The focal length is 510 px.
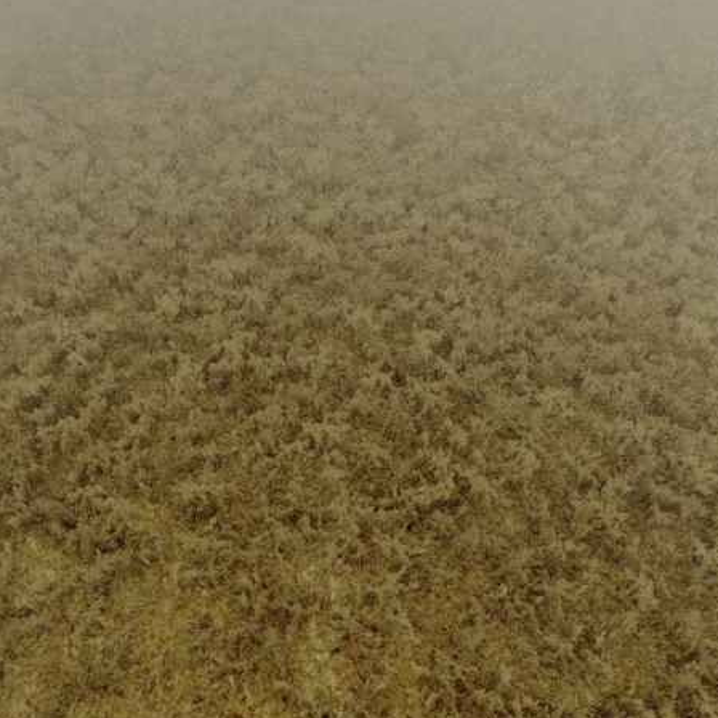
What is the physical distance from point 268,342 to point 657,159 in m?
10.5

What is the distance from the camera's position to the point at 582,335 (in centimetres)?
923

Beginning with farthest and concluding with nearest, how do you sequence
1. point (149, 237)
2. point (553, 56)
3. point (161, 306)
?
1. point (553, 56)
2. point (149, 237)
3. point (161, 306)

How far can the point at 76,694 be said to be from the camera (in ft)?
15.5

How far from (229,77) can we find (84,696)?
16.5 metres

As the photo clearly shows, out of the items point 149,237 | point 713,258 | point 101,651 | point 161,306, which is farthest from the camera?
point 713,258

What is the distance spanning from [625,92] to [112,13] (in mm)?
18936

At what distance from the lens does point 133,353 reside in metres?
7.55

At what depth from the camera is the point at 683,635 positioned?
231 inches

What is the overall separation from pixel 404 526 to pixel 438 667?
147 cm

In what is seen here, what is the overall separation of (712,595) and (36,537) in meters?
8.02

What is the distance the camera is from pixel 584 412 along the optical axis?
776 cm

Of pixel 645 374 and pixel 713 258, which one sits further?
pixel 713 258

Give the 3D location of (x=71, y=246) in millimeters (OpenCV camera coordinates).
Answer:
(-5497, -2145, 9321)

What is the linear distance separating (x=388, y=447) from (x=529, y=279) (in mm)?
5093

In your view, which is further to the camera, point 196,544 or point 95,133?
point 95,133

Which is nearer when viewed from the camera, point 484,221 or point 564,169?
point 484,221

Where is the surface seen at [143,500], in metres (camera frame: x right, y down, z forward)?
(-2.85, 1.87, 6.41)

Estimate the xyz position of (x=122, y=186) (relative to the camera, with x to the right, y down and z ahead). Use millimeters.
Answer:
(-5380, -3886, 11250)

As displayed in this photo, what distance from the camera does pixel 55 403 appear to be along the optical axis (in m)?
6.94

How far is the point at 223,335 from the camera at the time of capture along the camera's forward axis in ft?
25.7

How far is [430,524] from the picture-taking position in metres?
6.46

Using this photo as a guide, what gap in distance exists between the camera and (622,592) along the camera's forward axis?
237 inches
